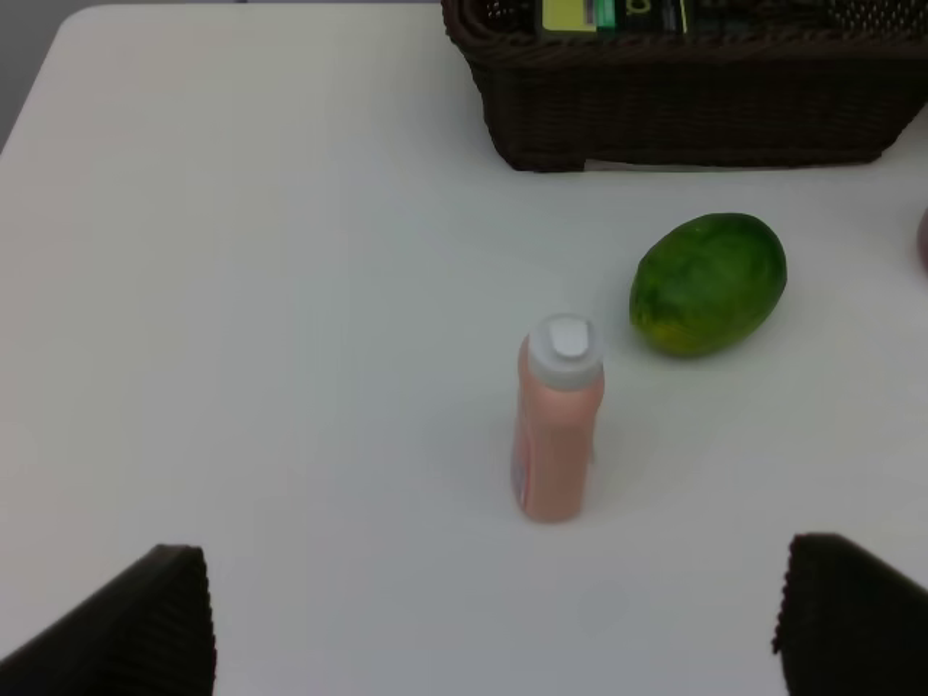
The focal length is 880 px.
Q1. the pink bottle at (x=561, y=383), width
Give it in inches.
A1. 1.2 in

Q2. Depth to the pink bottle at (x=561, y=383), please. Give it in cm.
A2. 31.9 cm

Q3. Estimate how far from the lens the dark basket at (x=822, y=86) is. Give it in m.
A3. 0.477 m

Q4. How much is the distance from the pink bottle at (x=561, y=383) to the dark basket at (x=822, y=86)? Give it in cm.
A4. 26.9 cm

